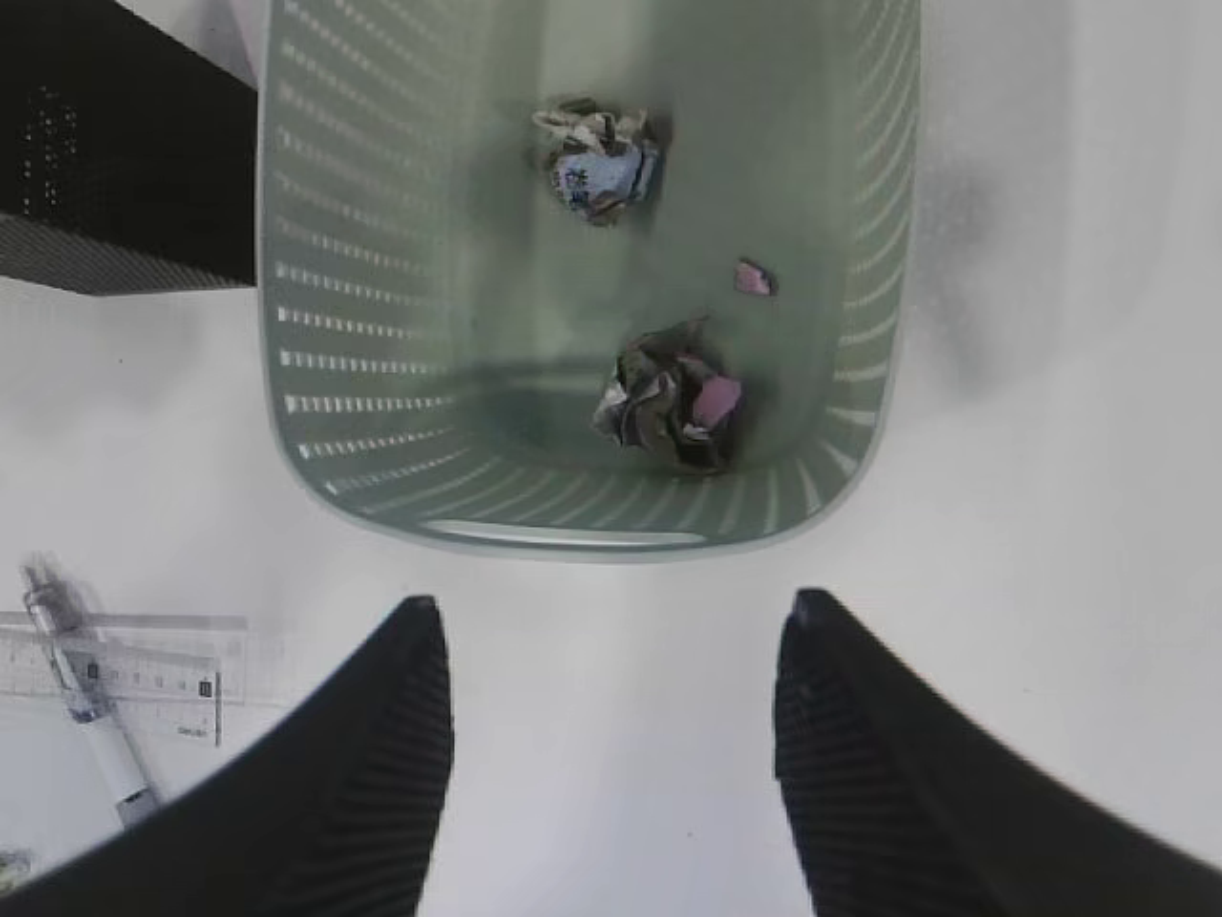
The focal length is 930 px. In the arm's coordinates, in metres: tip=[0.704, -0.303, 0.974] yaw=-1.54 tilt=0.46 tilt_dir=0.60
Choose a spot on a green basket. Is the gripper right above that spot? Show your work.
Green basket: pixel (447, 316)
Where the gripper would land: (715, 505)
Gap right in the image ≈ -0.096 m
Gap up in the image ≈ 0.053 m
Image right, in the arm's axes = (cos(yaw), sin(yaw)) = (cos(-1.54), sin(-1.54)) = (0.031, -1.000)
Image up, in the arm's axes = (-sin(yaw), cos(yaw)) = (1.000, 0.031)
Move = gap right × image right + gap up × image up = -0.096 × (0.031, -1.000) + 0.053 × (1.000, 0.031) = (0.050, 0.098) m
Goal = tip + move = (0.704, -0.303) + (0.050, 0.098) = (0.754, -0.205) m
Distance to move = √(0.050² + 0.098²) = 0.110 m
Lined up (within 0.02 m)? 0.110 ≥ 0.02, so no
